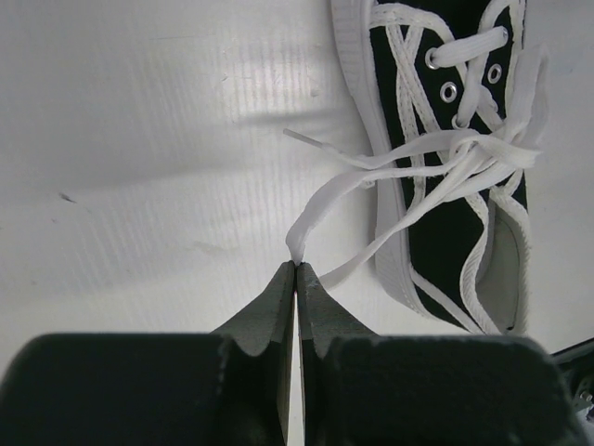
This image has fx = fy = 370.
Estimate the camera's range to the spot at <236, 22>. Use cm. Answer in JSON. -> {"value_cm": 16.6}
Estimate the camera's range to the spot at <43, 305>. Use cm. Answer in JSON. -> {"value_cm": 19.2}
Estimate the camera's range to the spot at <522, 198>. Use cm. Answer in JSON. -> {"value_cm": 18.1}
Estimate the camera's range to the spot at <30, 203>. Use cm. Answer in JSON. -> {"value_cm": 16.9}
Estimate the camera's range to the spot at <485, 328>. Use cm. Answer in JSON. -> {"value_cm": 19.5}
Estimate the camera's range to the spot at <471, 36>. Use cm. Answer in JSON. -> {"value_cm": 15.5}
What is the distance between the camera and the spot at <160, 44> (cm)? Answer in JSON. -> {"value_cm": 16.0}
